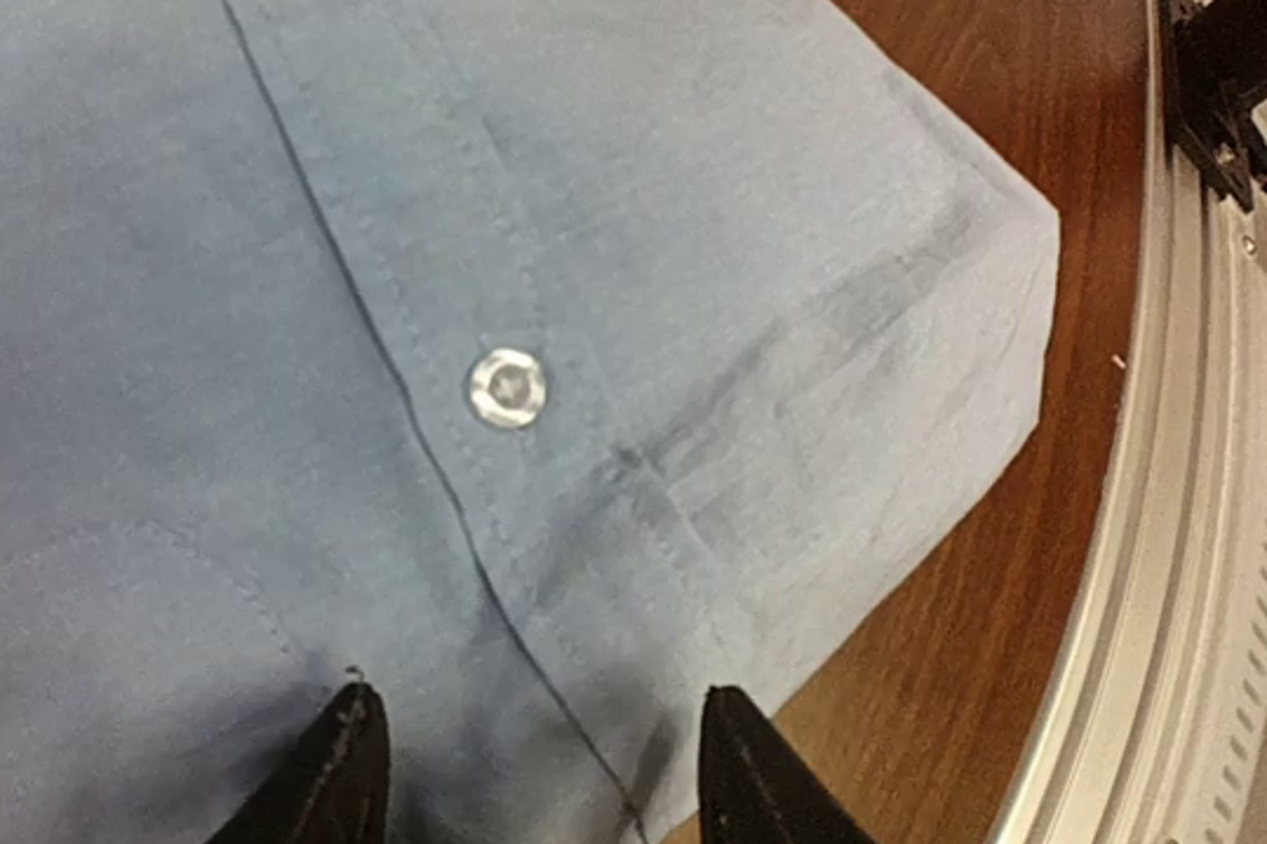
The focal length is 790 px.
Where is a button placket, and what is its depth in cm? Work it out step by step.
Position in the image: (428, 175)
Edge pixels: (369, 321), (535, 237)
Span in pixels = √((535 − 369)² + (321 − 237)²) = 186 px
Physical span ≈ 3.0 cm
Depth = focal length × physical span ÷ span in pixels = 790 × 3.0 ÷ 186 = 12.7 cm
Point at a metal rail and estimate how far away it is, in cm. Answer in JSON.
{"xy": [1174, 506], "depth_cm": 18.9}
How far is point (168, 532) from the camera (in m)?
0.098
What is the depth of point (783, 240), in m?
0.142
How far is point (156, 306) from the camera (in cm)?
11.0
